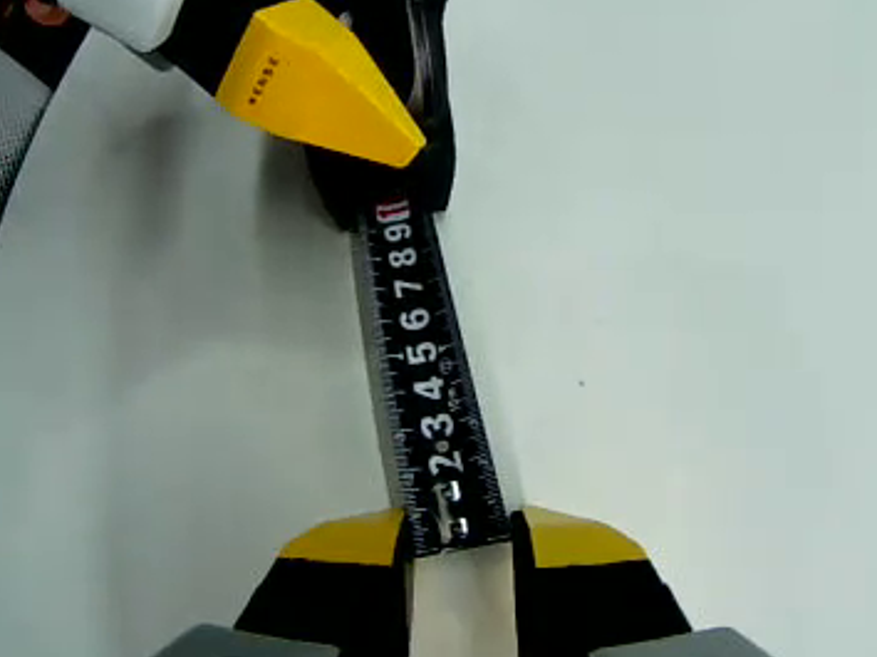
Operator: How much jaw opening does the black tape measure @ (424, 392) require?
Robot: 0.9 in
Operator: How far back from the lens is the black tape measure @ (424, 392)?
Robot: 5.0 in
